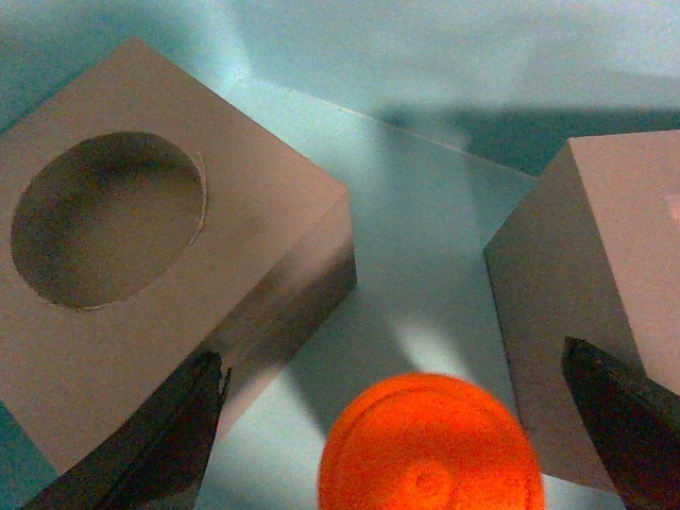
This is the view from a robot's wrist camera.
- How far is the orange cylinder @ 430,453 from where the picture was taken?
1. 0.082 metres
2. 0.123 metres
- 1. 0.082 metres
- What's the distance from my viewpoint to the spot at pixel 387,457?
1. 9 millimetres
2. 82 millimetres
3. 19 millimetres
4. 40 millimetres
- 2. 82 millimetres
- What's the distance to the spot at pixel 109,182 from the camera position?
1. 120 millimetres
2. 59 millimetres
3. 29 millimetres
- 1. 120 millimetres
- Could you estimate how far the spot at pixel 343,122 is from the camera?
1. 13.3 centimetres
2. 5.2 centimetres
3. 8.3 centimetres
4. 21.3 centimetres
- 4. 21.3 centimetres
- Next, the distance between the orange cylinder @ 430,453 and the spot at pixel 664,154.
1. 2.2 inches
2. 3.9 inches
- 2. 3.9 inches
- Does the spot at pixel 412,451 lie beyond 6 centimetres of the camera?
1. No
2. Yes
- 2. Yes
